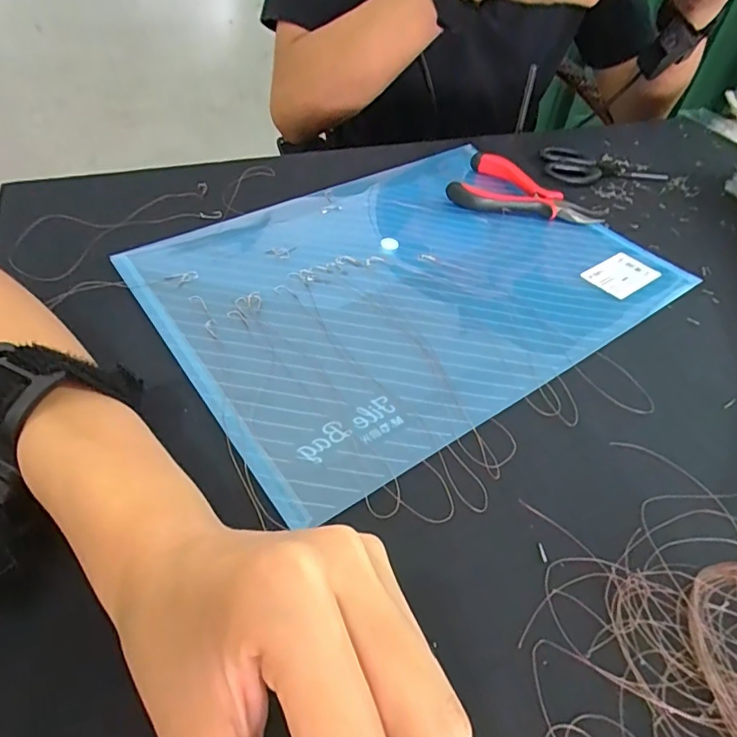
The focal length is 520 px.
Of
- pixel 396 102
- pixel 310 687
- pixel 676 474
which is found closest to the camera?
pixel 310 687

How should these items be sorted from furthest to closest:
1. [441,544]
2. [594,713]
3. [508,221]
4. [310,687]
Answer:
[508,221] → [441,544] → [594,713] → [310,687]

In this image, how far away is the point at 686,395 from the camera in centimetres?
29.5

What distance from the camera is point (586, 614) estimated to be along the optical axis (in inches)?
8.25

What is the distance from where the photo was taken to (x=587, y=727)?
0.18m

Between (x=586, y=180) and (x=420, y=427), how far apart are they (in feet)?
1.03

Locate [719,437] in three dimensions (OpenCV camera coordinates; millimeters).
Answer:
(187, 37, 276)

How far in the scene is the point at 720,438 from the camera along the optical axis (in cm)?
27.6

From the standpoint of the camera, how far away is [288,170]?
0.44m

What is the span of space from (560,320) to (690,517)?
0.14 m

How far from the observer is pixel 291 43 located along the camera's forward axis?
1.828 feet

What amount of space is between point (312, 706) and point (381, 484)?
13.7cm

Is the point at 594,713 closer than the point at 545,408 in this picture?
Yes

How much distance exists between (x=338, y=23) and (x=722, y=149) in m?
0.40

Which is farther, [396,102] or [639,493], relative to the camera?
[396,102]

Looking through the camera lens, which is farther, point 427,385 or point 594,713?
point 427,385

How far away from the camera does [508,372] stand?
0.30 meters

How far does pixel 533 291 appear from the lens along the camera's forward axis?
0.35 m

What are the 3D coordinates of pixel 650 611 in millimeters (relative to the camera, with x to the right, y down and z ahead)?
(115, 99, 212)

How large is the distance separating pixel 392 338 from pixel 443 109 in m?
0.50

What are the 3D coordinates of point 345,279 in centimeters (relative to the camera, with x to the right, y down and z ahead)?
(-1.5, -5.8, 33.9)

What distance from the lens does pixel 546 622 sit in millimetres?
207

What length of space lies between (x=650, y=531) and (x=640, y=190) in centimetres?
33.4
